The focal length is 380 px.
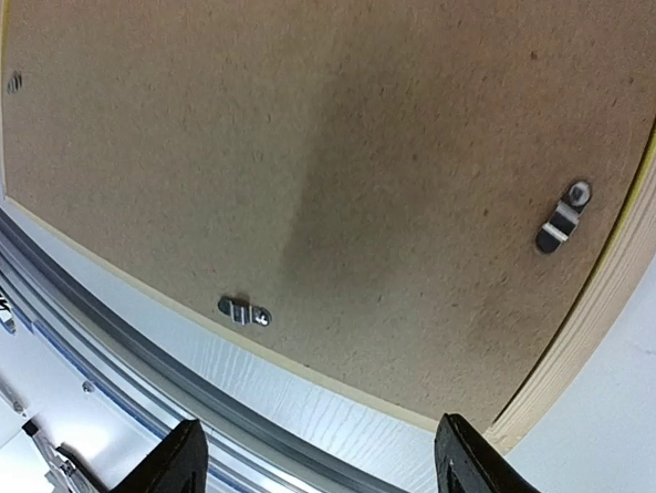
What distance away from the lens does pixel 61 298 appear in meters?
0.24

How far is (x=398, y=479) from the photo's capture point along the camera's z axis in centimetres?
18.6

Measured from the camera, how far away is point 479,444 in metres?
0.07

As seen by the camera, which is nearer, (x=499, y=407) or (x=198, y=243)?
(x=499, y=407)

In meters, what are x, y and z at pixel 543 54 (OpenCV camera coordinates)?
(0.056, -0.049, 0.078)

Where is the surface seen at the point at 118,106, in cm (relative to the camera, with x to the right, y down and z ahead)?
(-8.6, -5.8, 13.3)

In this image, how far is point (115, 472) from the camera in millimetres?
385

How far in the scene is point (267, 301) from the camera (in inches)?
5.50

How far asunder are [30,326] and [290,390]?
0.28 metres

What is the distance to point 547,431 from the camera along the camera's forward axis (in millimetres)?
138

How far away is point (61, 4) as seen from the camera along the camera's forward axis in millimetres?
127

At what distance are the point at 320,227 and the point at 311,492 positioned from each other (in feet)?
0.62

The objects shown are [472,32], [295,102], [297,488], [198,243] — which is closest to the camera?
[472,32]

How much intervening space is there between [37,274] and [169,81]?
0.23 meters

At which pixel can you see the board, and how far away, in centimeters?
(309, 146), 11.3 centimeters

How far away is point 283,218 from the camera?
126 mm

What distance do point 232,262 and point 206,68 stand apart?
7.1 cm
